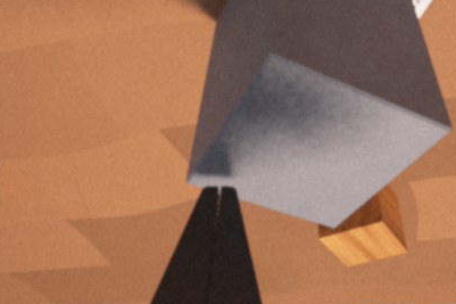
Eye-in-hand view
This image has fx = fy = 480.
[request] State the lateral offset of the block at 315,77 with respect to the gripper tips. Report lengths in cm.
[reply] right: 2.0
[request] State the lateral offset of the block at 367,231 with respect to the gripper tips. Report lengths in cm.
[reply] right: 5.3
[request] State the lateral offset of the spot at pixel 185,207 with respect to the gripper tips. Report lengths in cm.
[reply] left: 3.3
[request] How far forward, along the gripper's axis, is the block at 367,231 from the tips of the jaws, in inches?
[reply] 1.7
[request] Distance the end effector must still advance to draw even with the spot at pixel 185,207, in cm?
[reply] 7.7
